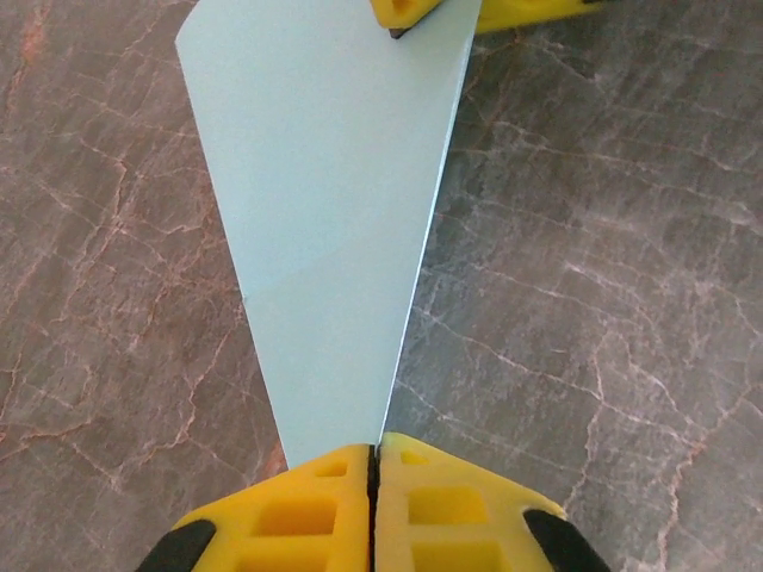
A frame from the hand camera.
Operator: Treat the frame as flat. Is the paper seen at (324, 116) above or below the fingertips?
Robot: The paper seen at (324, 116) appears above the fingertips in the frame.
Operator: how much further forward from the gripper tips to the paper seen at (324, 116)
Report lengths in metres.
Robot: 0.071 m more.
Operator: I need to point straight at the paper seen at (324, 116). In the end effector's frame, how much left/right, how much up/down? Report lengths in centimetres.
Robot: You'd move 1.7 cm left and 5.8 cm up.
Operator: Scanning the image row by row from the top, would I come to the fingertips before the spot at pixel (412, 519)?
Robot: Yes.
